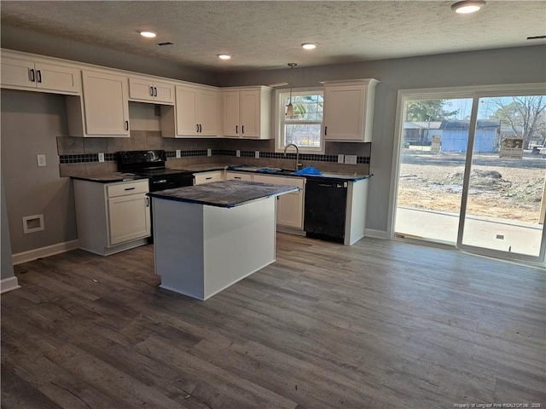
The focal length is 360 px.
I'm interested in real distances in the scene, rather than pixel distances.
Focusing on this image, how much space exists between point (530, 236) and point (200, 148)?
4.86 meters

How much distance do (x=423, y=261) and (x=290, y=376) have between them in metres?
2.64

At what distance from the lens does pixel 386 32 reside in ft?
11.4

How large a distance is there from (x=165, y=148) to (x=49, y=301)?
2.93m

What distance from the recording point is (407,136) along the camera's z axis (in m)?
4.84

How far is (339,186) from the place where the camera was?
4.71m

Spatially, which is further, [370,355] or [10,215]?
[10,215]

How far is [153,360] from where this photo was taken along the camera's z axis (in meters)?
2.30

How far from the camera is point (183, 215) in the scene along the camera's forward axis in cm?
312

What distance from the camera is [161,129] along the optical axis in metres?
5.33

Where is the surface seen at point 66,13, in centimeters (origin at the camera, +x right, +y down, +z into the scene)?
(-178, -166, 309)

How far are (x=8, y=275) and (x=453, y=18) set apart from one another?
177 inches

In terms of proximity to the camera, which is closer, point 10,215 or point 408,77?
point 10,215

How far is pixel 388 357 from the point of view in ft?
7.77

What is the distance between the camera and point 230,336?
2.58 m

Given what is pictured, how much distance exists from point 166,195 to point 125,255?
1526 mm

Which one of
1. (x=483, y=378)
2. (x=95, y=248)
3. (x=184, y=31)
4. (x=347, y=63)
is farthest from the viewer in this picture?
(x=347, y=63)

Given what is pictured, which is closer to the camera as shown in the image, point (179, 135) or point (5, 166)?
point (5, 166)

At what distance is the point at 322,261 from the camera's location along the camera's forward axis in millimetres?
4180

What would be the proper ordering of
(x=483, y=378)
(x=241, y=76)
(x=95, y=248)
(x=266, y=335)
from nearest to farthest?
(x=483, y=378), (x=266, y=335), (x=95, y=248), (x=241, y=76)

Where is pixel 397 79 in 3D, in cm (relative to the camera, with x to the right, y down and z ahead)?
(164, -166, 474)

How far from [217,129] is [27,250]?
10.5 ft

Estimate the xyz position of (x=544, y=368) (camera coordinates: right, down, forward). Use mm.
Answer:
(1730, 1046, 2277)
